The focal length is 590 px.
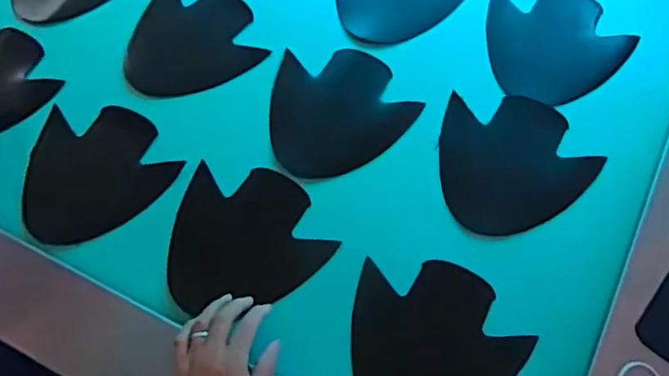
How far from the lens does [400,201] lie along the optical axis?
0.708 meters

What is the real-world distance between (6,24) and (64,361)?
591 millimetres

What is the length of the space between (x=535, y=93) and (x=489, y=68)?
0.231ft

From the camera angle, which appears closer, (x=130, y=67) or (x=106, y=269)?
(x=106, y=269)

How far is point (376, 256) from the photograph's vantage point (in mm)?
685

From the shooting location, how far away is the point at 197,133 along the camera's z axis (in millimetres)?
783

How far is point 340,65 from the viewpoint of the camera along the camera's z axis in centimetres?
78.7

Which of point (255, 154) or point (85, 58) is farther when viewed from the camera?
point (85, 58)

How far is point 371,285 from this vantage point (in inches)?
26.62

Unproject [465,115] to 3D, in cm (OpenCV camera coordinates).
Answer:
(16.7, -9.2, 72.8)

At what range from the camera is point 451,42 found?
77.2cm

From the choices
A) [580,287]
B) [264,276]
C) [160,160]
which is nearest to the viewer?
[580,287]

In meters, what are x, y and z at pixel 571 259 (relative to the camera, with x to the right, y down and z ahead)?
(0.269, 0.081, 0.650)

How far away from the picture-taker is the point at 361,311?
670 millimetres

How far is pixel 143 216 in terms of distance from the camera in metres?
0.754

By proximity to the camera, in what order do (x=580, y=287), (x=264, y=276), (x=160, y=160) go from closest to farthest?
(x=580, y=287) < (x=264, y=276) < (x=160, y=160)

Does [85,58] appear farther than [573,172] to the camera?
Yes

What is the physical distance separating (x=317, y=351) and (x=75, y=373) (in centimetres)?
70.3

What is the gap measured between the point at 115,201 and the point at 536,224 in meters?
0.518

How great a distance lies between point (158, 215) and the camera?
29.58 inches

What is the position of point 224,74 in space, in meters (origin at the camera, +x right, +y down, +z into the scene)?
(-0.145, -0.155, 0.812)

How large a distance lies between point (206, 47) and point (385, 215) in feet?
1.148

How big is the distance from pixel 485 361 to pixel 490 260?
110 millimetres
